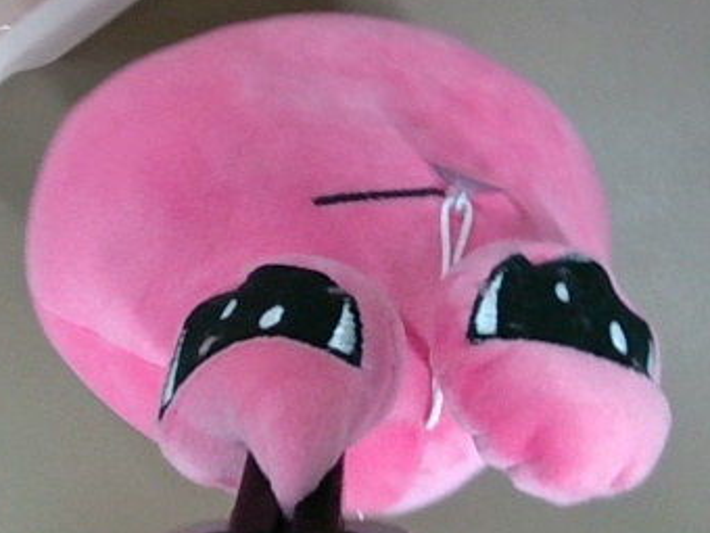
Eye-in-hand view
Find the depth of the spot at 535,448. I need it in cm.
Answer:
16.2 centimeters
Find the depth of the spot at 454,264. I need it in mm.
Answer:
188 millimeters
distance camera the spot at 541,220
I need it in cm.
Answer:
20.0 centimeters
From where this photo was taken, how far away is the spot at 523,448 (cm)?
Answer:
16.3 centimeters
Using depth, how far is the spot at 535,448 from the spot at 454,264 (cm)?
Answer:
4.6 centimeters
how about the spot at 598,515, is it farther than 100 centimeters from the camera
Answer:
no
